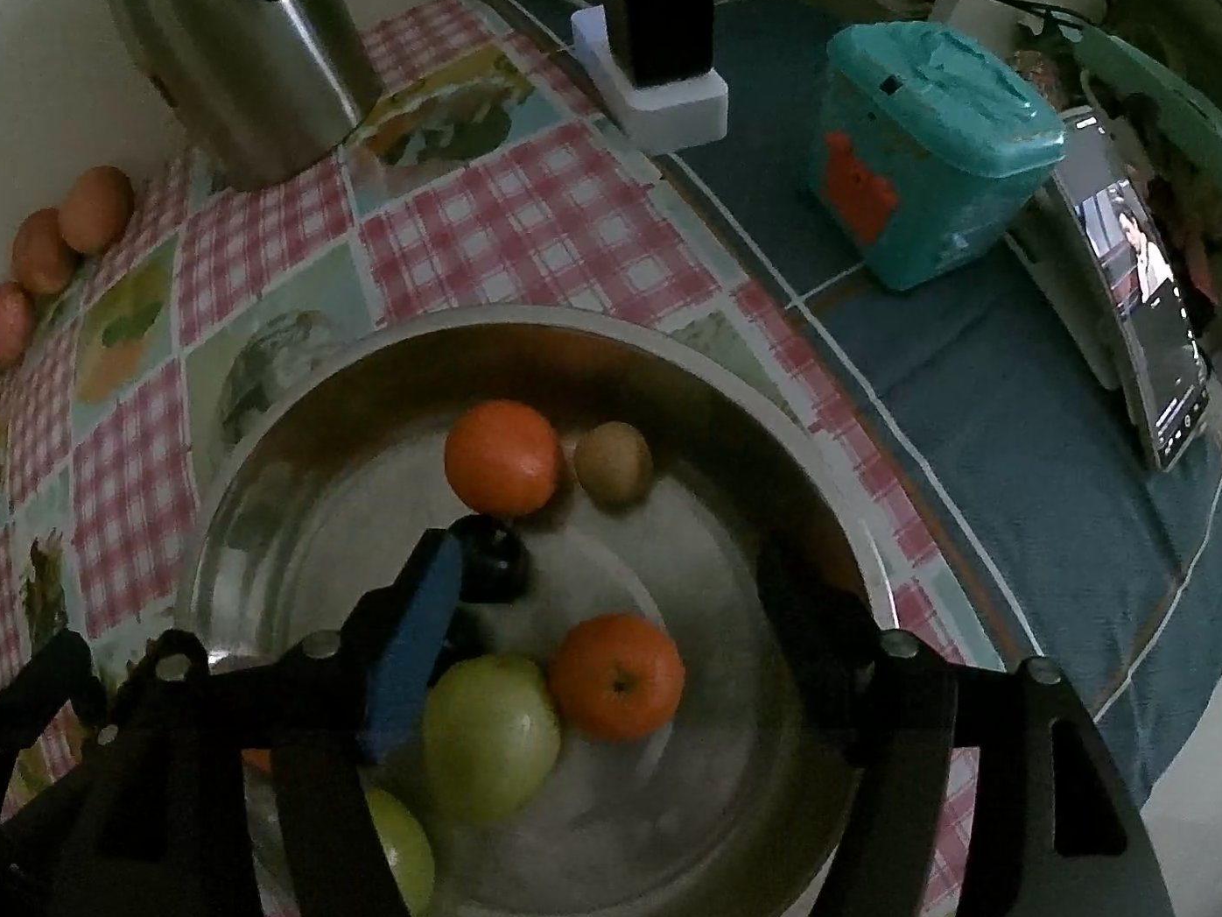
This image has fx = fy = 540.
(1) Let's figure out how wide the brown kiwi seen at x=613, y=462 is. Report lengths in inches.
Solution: 1.0 inches
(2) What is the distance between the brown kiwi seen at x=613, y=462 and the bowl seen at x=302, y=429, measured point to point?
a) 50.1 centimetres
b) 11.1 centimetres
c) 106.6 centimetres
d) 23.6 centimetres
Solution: b) 11.1 centimetres
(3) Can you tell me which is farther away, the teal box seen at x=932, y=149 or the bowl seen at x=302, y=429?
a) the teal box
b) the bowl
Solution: b) the bowl
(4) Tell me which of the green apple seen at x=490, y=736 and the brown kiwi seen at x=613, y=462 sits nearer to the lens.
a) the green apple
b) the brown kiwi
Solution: a) the green apple
